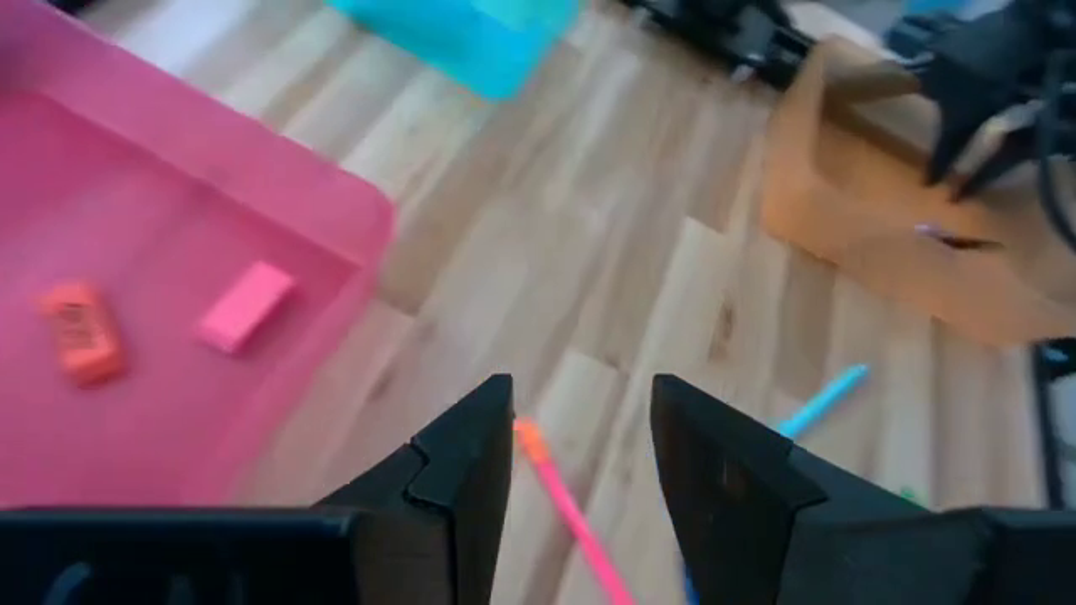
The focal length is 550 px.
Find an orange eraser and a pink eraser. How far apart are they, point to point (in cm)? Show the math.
Orange eraser: pixel (83, 330), depth ≈ 26.0 cm
Pink eraser: pixel (247, 306), depth ≈ 28.2 cm
Gap in the image plane ≈ 7.0 cm
Depth gap = 28.2 - 26.0 = 2.2 cm
Straight-line distance = √(gap in the image plane² + depth gap²) = √(7.0² + 2.2²) = 7.3 cm
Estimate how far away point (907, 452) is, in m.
0.370
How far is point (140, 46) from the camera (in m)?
0.337
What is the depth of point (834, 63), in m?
0.469
